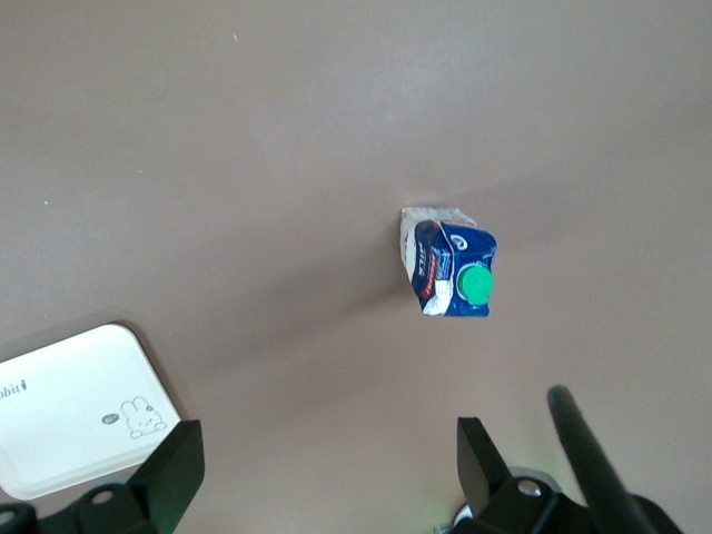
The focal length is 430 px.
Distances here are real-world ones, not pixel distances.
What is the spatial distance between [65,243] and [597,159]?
2.346ft

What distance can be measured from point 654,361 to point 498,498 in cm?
67.0

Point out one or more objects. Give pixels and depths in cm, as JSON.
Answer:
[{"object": "cap", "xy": [476, 285], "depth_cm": 38.3}]

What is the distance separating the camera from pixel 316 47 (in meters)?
0.516

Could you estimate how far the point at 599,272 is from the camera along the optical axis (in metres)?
0.595

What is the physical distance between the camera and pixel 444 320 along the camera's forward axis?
61.3cm

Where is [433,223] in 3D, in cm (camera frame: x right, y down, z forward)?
(7.5, -4.6, 43.2)

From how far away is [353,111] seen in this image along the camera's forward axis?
536 millimetres

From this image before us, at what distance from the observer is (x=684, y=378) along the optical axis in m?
0.642

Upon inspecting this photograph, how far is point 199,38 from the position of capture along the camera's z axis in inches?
20.19

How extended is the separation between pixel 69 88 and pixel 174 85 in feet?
0.425

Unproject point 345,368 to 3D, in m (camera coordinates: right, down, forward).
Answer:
(-0.019, 0.146, 0.631)

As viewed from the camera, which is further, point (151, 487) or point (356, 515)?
point (356, 515)

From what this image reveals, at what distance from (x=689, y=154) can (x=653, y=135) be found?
0.184 ft

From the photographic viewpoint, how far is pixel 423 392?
643 millimetres

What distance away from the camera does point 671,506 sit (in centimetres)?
70.5

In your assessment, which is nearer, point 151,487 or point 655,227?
point 151,487
